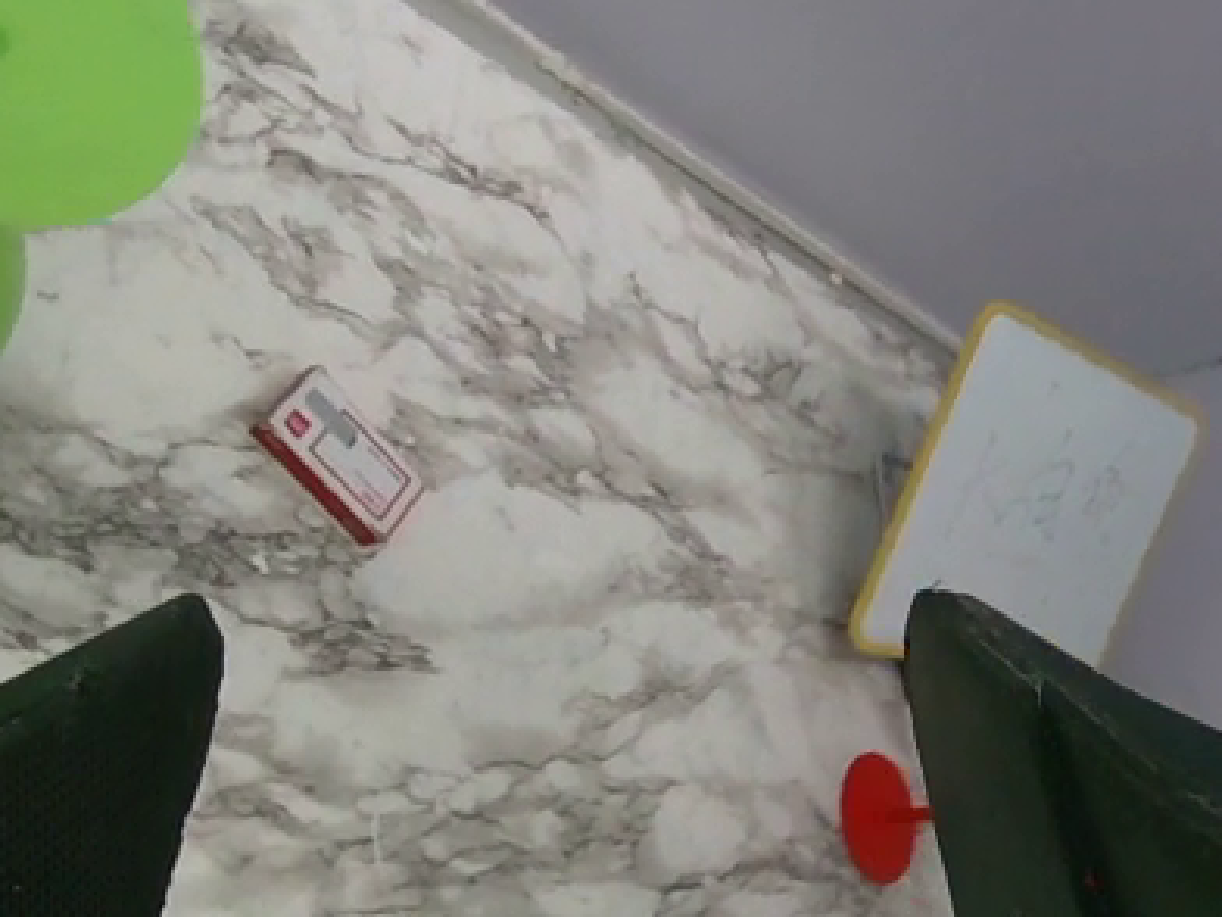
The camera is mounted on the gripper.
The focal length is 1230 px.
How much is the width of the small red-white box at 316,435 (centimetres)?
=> 3.6
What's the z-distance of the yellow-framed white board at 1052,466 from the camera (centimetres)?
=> 75.8
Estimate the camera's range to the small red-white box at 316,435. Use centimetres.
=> 49.6
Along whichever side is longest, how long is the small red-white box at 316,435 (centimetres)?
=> 7.1
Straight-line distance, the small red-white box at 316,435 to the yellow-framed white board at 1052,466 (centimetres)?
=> 47.1
